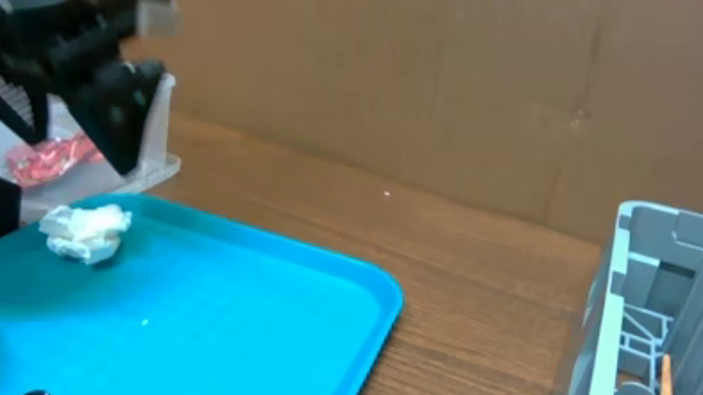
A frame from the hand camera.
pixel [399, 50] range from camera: 64.2 centimetres
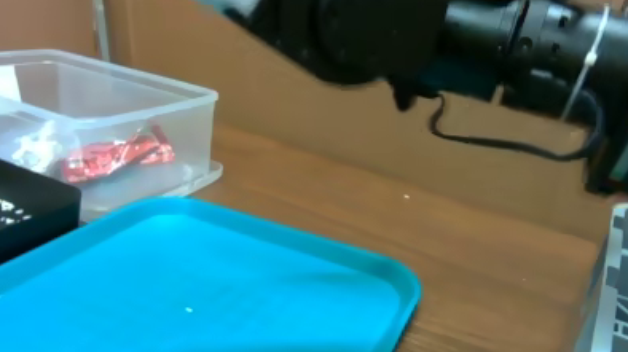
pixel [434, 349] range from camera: 37.9 centimetres
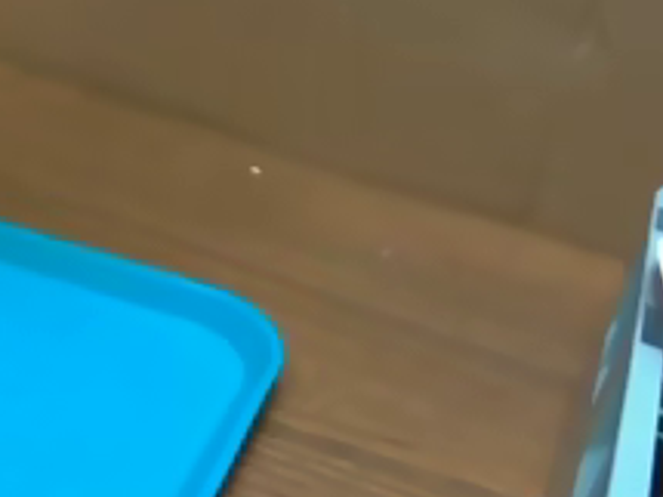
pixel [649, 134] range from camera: 59.9 centimetres
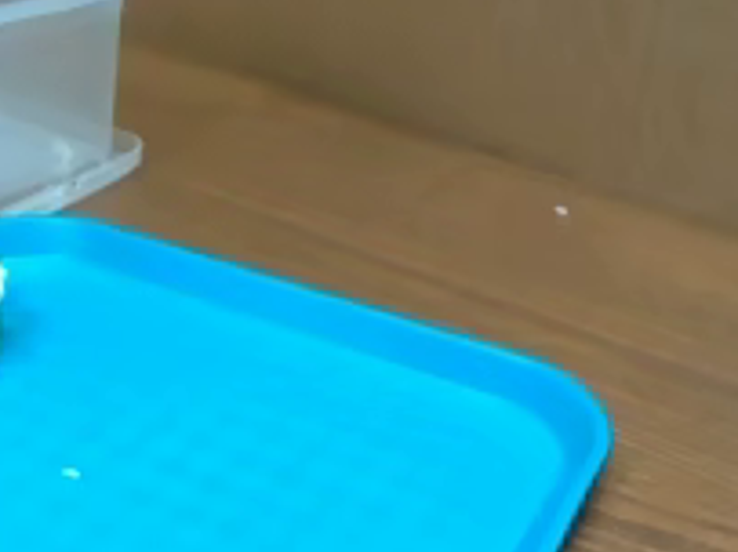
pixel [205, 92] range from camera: 77.2 centimetres
